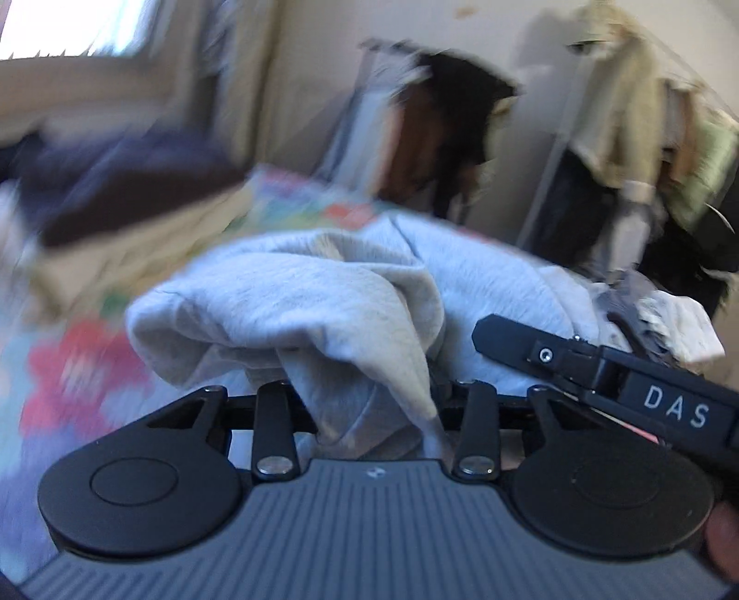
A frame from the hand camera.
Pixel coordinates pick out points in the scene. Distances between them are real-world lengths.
What's the length of the vector from pixel column 598, row 268 to pixel column 622, row 461?
Best guess: 1.52 meters.
I'd like to know which is nearer the camera: pixel column 377, row 93 or pixel column 589, row 250.
pixel column 377, row 93
What is the depth value of pixel column 507, row 60?
Approximately 1.20 meters.
